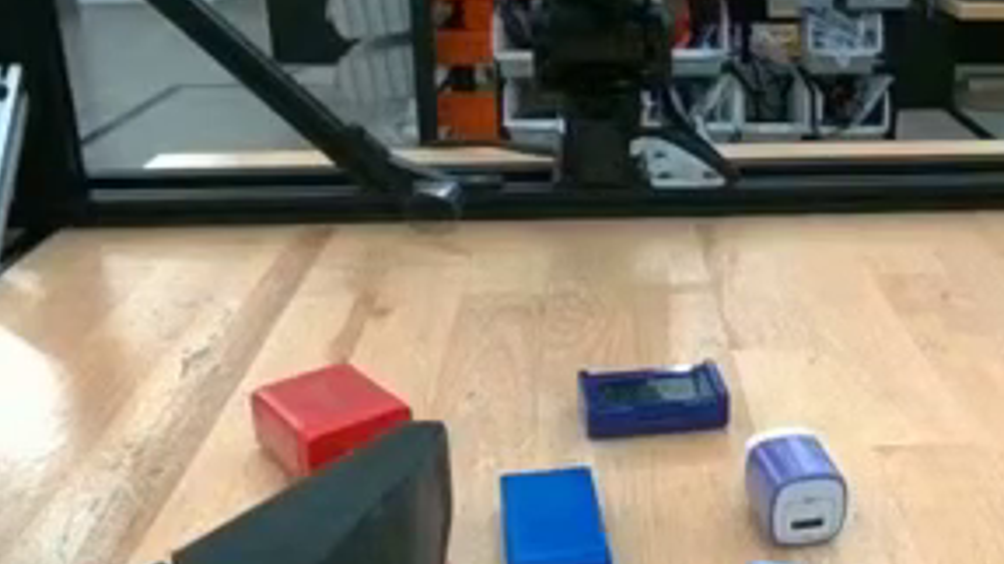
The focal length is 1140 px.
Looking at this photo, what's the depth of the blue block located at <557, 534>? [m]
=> 0.385 m.
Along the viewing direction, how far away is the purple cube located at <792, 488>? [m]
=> 0.393 m.
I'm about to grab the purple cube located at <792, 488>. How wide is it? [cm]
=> 3.5 cm.
